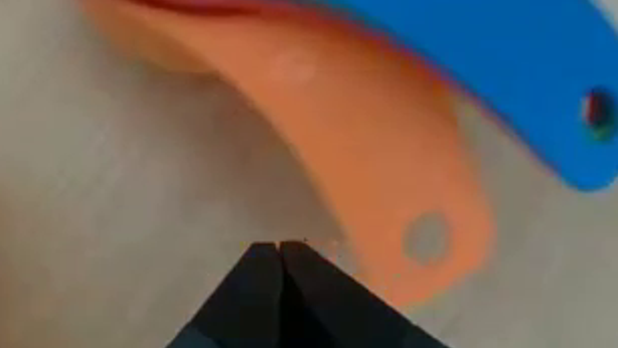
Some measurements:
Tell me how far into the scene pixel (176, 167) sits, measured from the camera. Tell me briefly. Pixel (176, 167) sits 0.163 m from the camera.
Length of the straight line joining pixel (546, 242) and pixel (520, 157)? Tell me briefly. distance from pixel (546, 242) to pixel (520, 157) is roughly 0.022 m
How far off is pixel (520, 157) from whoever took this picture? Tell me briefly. Relative to the camera, pixel (520, 157) sits at a depth of 0.180 m.
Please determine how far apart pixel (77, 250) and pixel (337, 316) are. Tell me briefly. The direct distance between pixel (77, 250) and pixel (337, 316) works out to 0.098 m.
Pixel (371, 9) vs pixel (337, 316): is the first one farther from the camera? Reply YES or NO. YES
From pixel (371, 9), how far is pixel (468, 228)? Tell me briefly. The actual distance between pixel (371, 9) and pixel (468, 228) is close to 0.050 m.
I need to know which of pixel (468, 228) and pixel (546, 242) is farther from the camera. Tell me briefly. Comparing pixel (468, 228) with pixel (546, 242), the object at greater depth is pixel (546, 242).
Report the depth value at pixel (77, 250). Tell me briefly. Pixel (77, 250) has a depth from the camera of 0.155 m.
